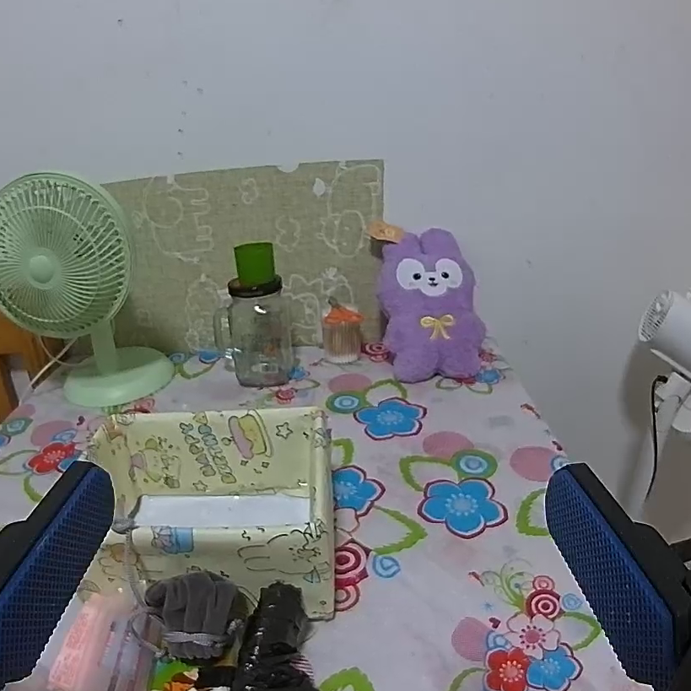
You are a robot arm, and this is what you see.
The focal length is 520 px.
Prompt: The green lid vs the grey cloth at (195, 606), which is nearer the lens?
1. the grey cloth 2. the green lid
Response: 1.

Prompt: Looking at the picture, what's the actual width of the purple plush toy?
1. 0.24 m 2. 0.12 m
Response: 2.

Prompt: depth of the purple plush toy
1. 1.08 m 2. 1.74 m 3. 0.42 m 4. 0.67 m
Response: 4.

